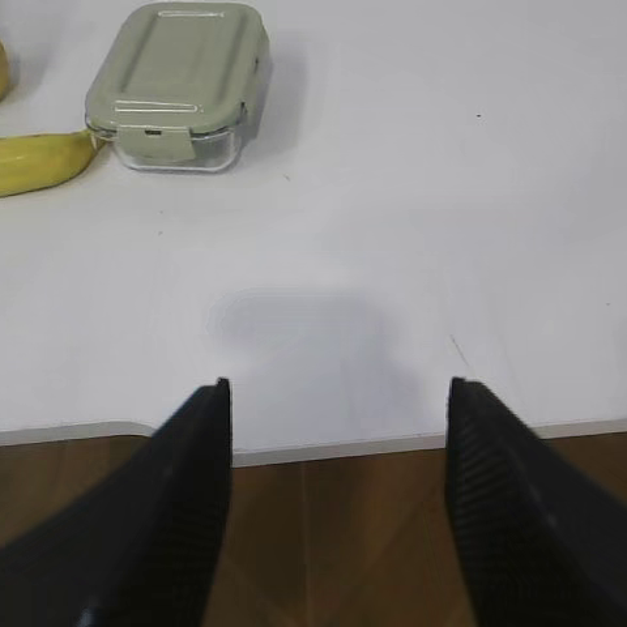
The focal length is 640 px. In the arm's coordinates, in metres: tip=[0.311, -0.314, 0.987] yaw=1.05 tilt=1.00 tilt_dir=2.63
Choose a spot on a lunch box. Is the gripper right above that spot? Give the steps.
Lunch box: pixel (176, 81)
Going straight down, the gripper lands at: (339, 593)
Gap right in the image ≈ -0.099 m
Gap up in the image ≈ 0.301 m
Image right, in the arm's axes = (cos(yaw), sin(yaw)) = (cos(1.05), sin(1.05)) = (0.498, 0.867)
Image up, in the arm's axes = (-sin(yaw), cos(yaw)) = (-0.867, 0.498)
Move = gap right · image right + gap up · image up = -0.099 · (0.498, 0.867) + 0.301 · (-0.867, 0.498) = (-0.310, 0.064) m
Goal = tip + move = (0.311, -0.314) + (-0.310, 0.064) = (0.001, -0.250) m
Distance to move = √((-0.310)² + 0.064²) = 0.317 m
Lined up (within 0.02 m)? 0.317 ≥ 0.02, so no
